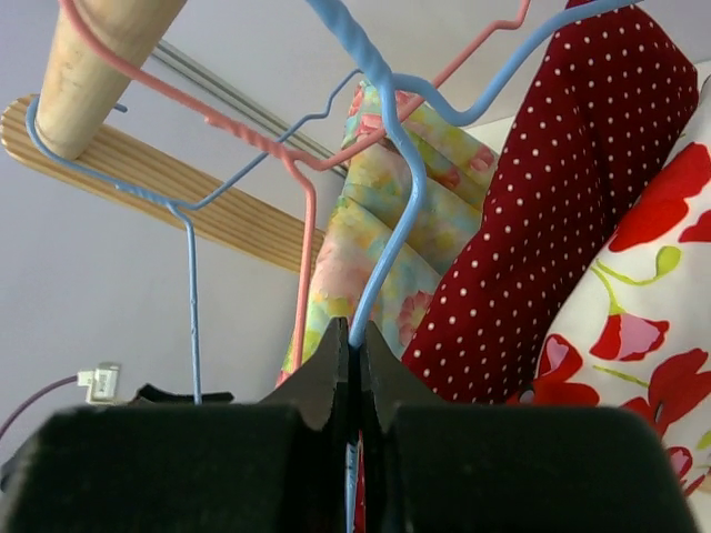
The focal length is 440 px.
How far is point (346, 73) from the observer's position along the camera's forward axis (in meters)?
0.772

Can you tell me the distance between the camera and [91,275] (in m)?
0.771

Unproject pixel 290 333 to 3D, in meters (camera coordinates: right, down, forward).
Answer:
(-0.166, 0.149, 1.041)

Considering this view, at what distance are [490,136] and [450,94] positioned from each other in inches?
3.99

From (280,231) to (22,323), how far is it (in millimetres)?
605

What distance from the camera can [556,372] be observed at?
194 millimetres

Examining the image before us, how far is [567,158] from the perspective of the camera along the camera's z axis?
0.662 feet

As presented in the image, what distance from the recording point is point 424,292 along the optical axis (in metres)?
0.388

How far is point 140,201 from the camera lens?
0.303 meters

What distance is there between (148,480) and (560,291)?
211 mm

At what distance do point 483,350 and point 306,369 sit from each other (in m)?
0.127

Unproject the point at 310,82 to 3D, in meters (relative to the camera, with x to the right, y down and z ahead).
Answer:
(-0.094, -0.360, 0.827)

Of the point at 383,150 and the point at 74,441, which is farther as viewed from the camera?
the point at 383,150

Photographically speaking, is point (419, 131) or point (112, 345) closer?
point (419, 131)

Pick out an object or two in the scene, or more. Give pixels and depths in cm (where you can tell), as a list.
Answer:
- white-and-red skirt (633, 333): 18.0 cm
- blue wire hanger (389, 254)
- pink hanger (307, 222)

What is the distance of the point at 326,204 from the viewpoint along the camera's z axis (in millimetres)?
1093

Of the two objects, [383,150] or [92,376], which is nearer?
[383,150]

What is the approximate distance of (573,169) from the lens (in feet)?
0.665
